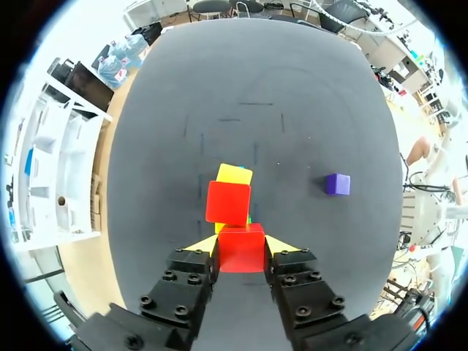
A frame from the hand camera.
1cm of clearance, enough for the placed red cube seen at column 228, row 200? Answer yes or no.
No
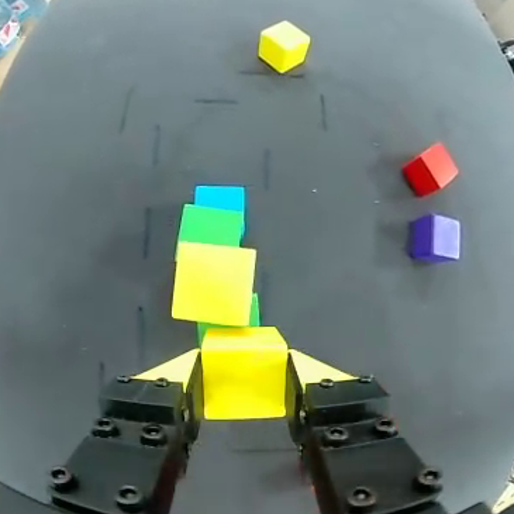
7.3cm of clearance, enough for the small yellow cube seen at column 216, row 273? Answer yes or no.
Yes
